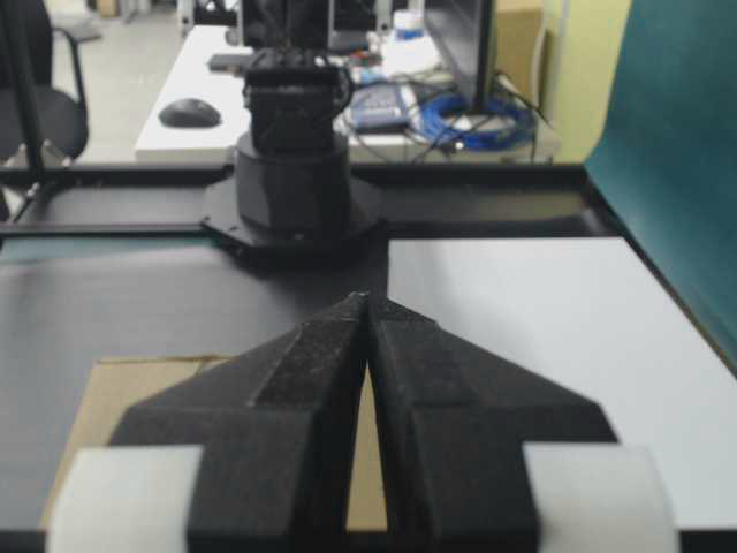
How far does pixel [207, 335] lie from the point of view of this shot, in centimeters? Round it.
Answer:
68 centimeters
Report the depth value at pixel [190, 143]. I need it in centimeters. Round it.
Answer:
113 centimeters
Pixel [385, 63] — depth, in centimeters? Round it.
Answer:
148 centimeters
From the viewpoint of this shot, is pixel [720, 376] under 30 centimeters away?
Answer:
no
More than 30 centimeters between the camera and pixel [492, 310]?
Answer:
yes
